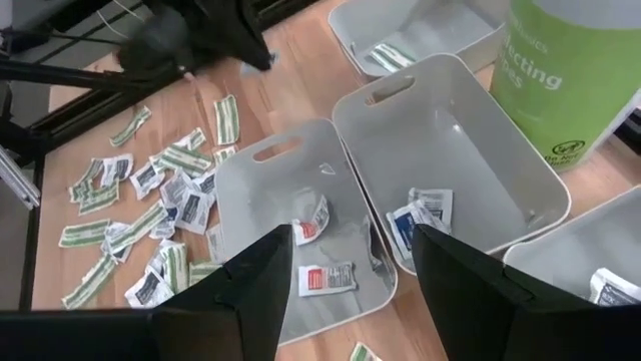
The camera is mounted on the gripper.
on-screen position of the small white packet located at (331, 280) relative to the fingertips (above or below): Below
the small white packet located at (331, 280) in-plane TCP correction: Left by 0.7 centimeters, down by 15.8 centimeters
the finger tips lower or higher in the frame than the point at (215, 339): Higher
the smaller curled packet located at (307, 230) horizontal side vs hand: Left
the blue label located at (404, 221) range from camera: 32.7 centimeters
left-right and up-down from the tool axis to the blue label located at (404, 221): Right by 6.7 centimeters, down by 9.7 centimeters
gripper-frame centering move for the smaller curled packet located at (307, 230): Left by 3.3 centimeters, down by 12.4 centimeters
